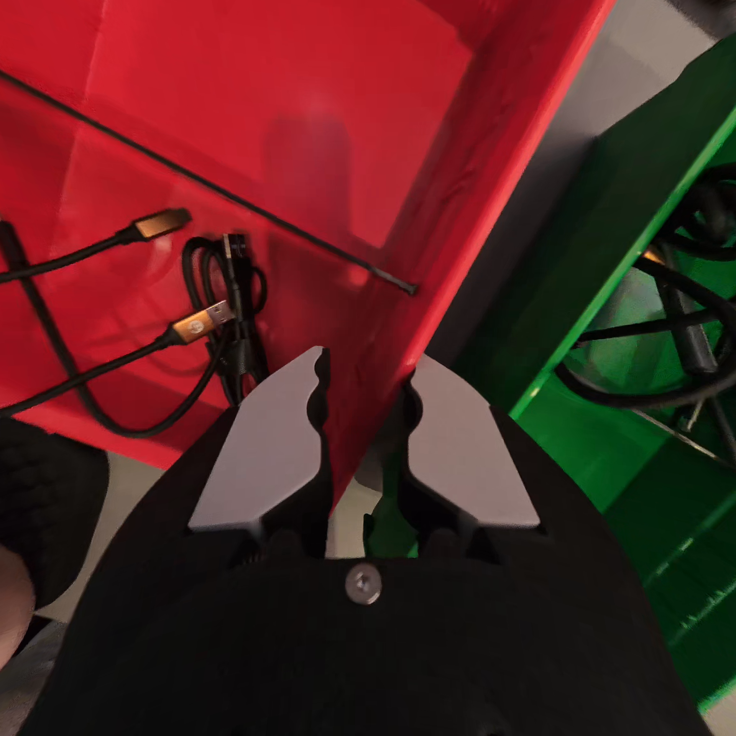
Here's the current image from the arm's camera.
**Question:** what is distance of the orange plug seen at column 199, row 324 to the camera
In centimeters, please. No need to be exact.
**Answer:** about 17 centimeters

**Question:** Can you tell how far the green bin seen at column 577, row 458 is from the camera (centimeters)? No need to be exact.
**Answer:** about 25 centimeters

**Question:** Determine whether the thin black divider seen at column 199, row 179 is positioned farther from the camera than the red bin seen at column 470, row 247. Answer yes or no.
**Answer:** yes

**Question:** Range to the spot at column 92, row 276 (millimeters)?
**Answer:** about 188 millimeters

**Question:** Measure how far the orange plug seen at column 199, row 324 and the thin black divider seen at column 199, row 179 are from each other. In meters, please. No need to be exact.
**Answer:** about 0.07 meters

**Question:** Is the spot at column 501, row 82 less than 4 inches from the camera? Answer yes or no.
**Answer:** no

